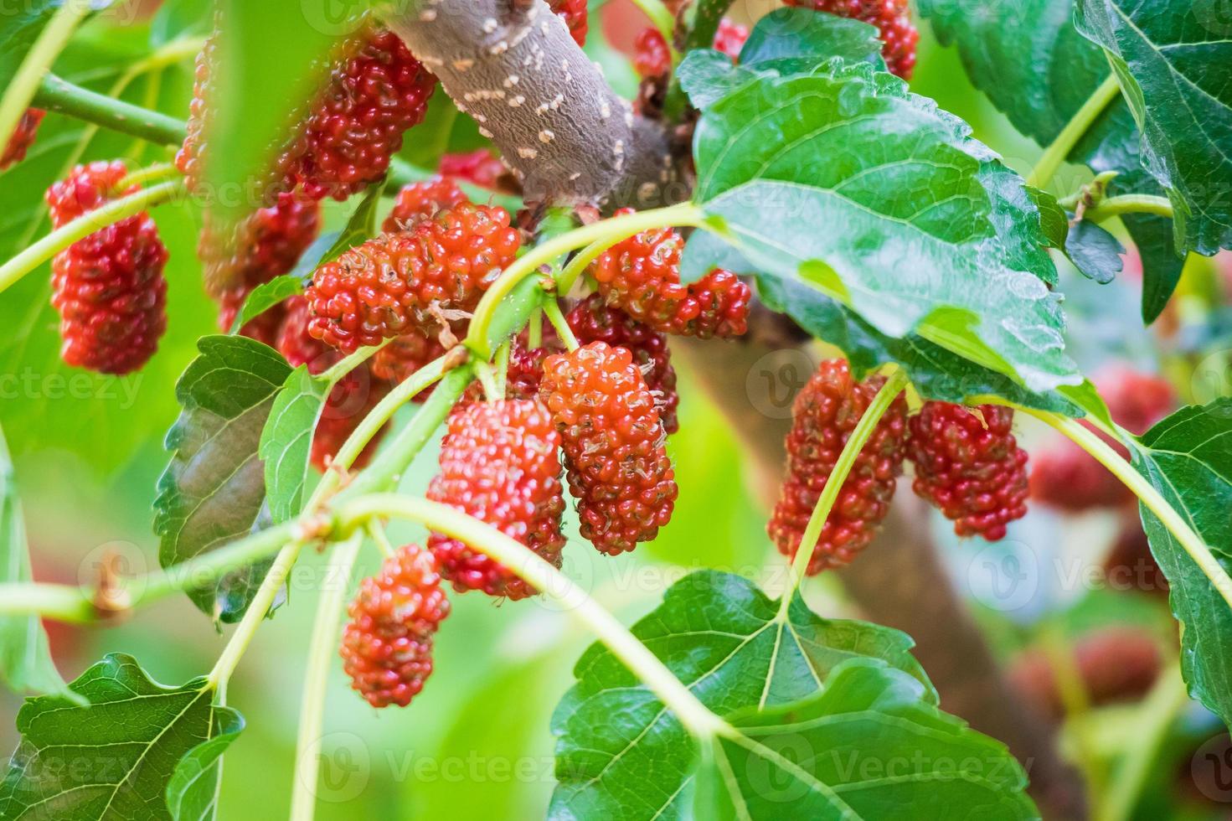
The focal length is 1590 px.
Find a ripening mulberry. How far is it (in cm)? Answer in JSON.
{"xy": [106, 277], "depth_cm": 20.5}
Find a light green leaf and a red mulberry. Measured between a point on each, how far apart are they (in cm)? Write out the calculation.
Light green leaf: at (219, 465), depth ≈ 19.2 cm
Red mulberry: at (819, 460), depth ≈ 19.7 cm
Offset in the image plane ≈ 7.3 cm
Depth offset = 19.7 - 19.2 = 0.5 cm
Total distance = √(offset in the image plane² + depth offset²) = √(7.3² + 0.5²) = 7.3 cm
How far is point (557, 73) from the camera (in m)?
0.172
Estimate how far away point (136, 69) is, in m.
0.232
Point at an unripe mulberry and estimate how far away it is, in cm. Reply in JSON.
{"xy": [611, 444], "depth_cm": 16.6}
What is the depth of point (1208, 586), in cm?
17.5
